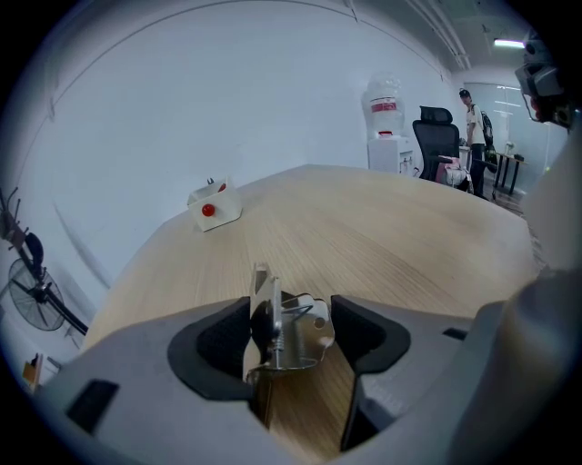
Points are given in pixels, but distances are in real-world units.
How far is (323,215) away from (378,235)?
4.33 inches

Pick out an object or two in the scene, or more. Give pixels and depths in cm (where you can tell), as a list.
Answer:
- white box (215, 207): 31.5 cm
- clip (290, 334)
- tabletop (382, 226): 18.8 cm

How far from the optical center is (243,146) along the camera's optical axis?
2.330 feet

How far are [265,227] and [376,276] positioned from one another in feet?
0.70

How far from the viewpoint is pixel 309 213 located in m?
0.28

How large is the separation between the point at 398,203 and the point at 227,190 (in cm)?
37.5

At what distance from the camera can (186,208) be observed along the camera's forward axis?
0.73 metres

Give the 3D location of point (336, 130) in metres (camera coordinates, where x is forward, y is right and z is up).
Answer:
(0.858, 0.331, 0.748)

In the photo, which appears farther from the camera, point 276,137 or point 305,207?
point 276,137

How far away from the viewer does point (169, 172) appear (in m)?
0.60

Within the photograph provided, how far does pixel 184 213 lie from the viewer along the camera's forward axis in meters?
0.67

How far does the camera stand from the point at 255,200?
1.506 ft

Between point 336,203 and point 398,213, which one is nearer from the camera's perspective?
point 398,213

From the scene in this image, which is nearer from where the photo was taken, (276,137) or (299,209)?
(299,209)

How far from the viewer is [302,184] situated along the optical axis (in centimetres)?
47.2

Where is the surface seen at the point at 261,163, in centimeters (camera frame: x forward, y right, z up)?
(79.2, -19.1, 42.3)

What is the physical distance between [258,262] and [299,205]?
0.18 meters

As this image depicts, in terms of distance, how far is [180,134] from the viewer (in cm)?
54.1
